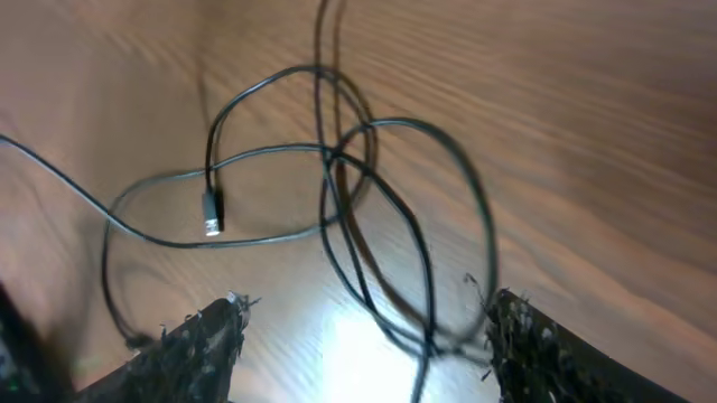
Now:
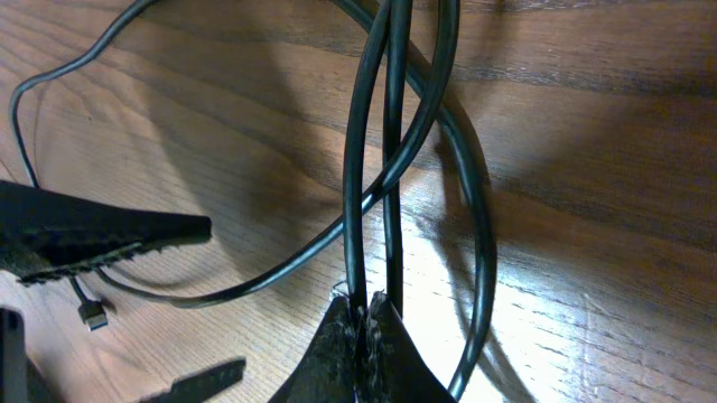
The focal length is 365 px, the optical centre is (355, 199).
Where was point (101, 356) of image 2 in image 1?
hidden
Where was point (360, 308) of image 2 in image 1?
on the gripper
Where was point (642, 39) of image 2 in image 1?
out of view
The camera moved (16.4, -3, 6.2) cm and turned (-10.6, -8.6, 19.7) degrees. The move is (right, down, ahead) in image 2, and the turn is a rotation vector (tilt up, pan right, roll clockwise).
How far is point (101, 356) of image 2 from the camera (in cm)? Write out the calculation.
Match in image 1: hidden, so can't triangulate
Estimated depth ≈ 32.2 cm
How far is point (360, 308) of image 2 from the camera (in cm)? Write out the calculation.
Match in image 1: it moves with the camera, so can't triangulate
Estimated depth ≈ 8.5 cm
